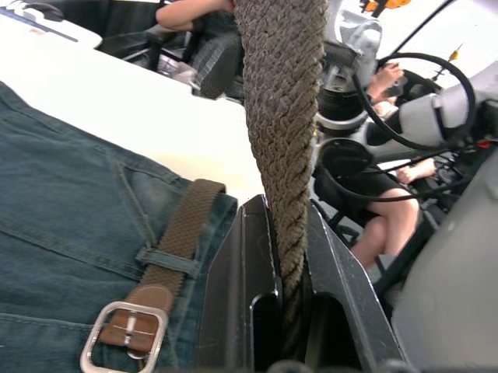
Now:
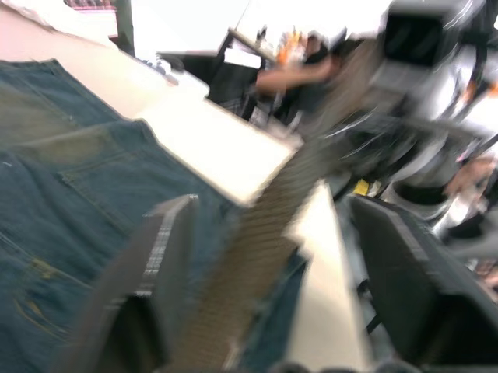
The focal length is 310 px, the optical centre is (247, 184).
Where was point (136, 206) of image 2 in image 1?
[7, 190]
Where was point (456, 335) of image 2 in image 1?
on the gripper
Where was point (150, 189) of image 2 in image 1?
[26, 166]
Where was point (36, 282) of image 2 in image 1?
out of view
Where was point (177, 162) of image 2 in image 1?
[59, 126]
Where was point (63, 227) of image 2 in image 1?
out of view
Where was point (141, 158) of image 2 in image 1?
[3, 129]
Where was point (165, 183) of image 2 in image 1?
[46, 154]
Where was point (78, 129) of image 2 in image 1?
out of view
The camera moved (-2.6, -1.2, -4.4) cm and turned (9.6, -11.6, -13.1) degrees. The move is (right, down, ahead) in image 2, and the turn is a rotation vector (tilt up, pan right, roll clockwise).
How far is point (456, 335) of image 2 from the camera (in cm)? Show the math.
Match in image 1: it moves with the camera, so can't triangulate
Depth by eye ~ 5.9 cm
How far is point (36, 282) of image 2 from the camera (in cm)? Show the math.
Match in image 1: out of view, so can't triangulate
Depth by eye ~ 21.8 cm
